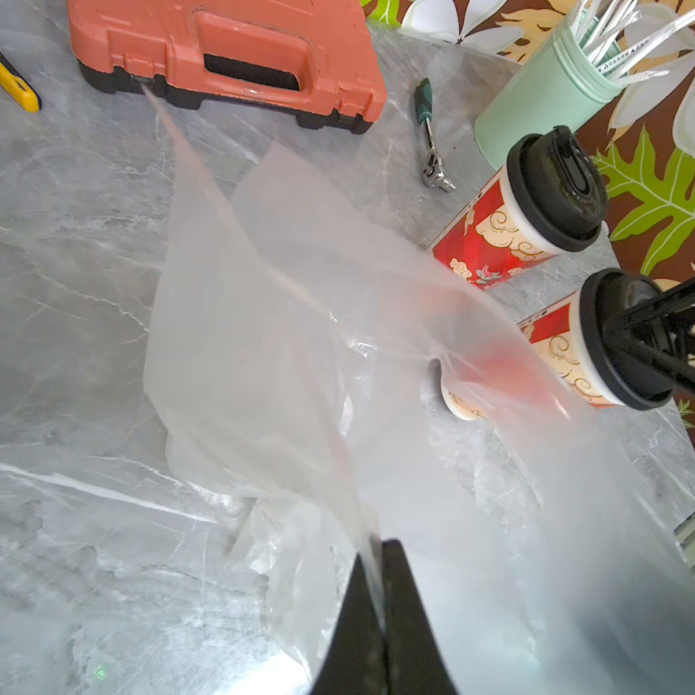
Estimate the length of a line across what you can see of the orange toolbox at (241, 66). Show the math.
Physical span ≈ 26.1 cm
Edges: (80, 66), (378, 66)
Span in the image = 378 − 80 = 298 px
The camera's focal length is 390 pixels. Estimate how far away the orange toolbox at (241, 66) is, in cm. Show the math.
Distance from the camera = focal length × physical span ÷ span in the image = 390 × 26.1 ÷ 298 = 34.2 cm
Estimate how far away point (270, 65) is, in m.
0.370
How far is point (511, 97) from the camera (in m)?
0.500
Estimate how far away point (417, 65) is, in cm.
53.9
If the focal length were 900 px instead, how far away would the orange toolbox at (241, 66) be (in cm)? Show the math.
Distance from the camera = focal length × physical span ÷ span in the image = 900 × 26.1 ÷ 298 = 78.8 cm
